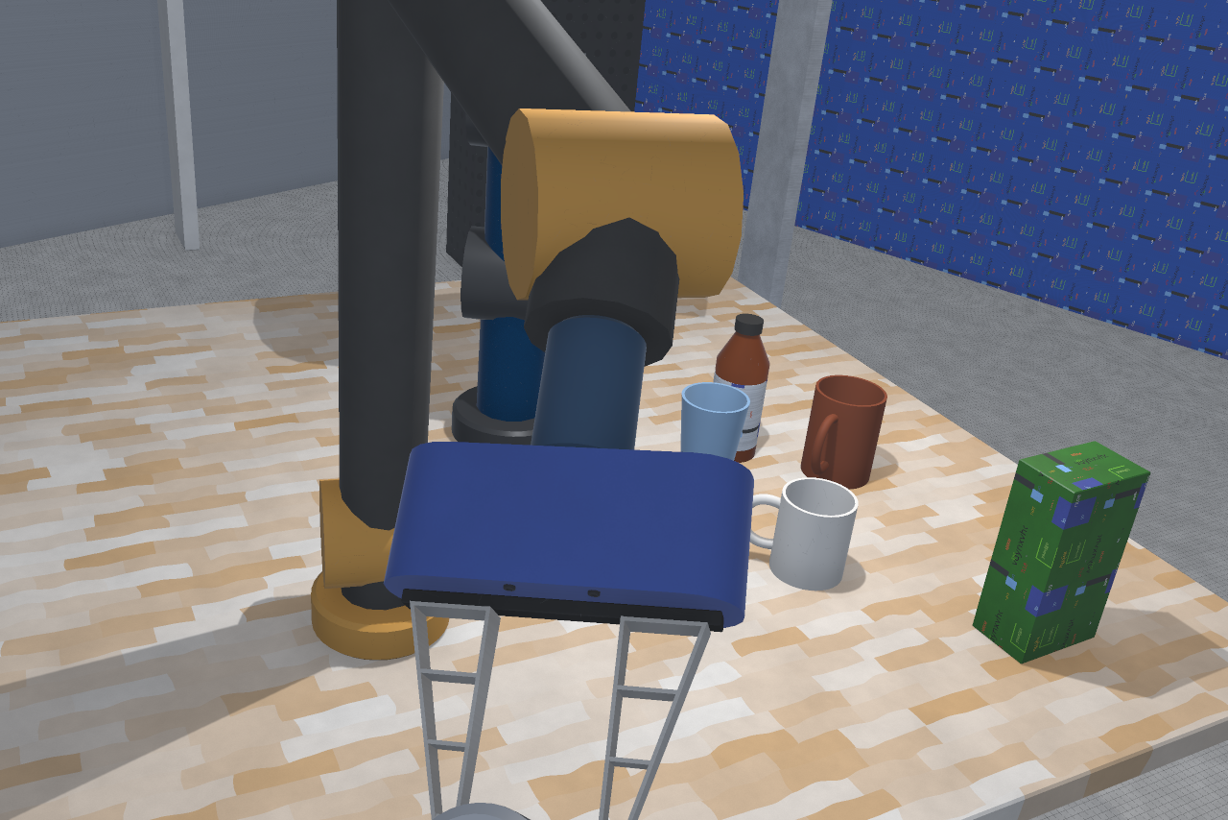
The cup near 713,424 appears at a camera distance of 1.18 m.
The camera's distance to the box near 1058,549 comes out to 0.97 m.
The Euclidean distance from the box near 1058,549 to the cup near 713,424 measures 0.35 m.
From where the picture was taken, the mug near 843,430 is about 1.24 m away.
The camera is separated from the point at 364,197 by 0.77 m.
